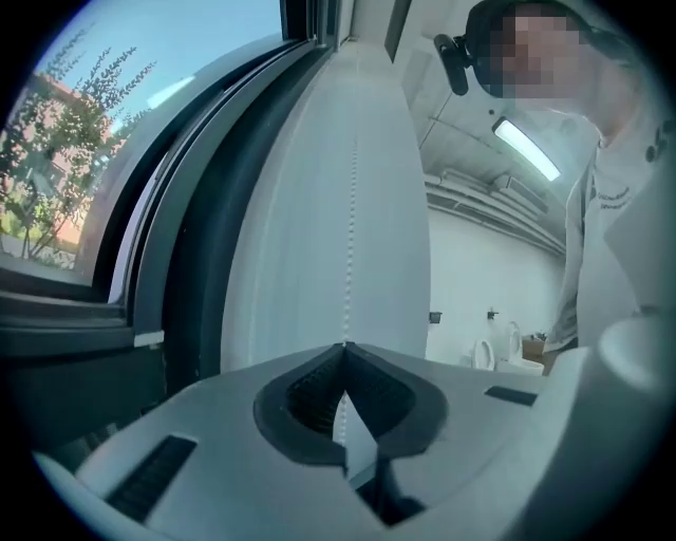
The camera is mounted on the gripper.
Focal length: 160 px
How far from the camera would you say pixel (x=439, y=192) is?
161.8 cm
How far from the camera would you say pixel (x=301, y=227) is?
17.6 cm
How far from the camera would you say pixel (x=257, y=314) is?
15.6 cm
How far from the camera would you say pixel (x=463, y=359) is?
157.0 cm
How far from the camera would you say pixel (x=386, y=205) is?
18.4 cm
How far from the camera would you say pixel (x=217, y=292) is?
13.5 cm
